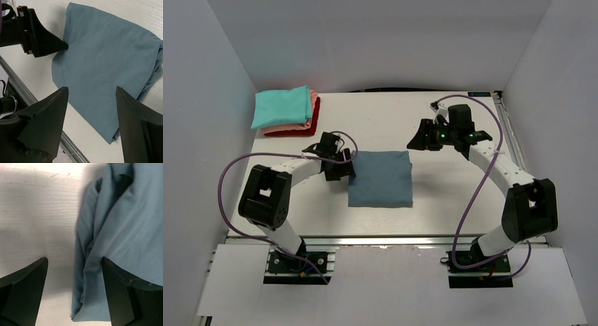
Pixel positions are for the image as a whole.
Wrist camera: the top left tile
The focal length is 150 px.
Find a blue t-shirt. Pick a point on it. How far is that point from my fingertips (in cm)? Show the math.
Where the fingertips would meet: pixel (91, 90), depth ≈ 14.9 cm
Blue t-shirt: pixel (102, 60), depth ≈ 32.0 cm
Ahead = object depth - fingertip depth = 32.0 - 14.9 = 17.1 cm
Right of the fingertips ≈ 1.5 cm
Down from the fingertips ≈ -4.5 cm
Total distance = √(ahead² + right² + down²) = √(17.1² + 1.5² + (-4.5)²) = 17.7 cm
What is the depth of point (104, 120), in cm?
31.4
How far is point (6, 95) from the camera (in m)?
0.63
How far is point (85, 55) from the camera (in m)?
0.35
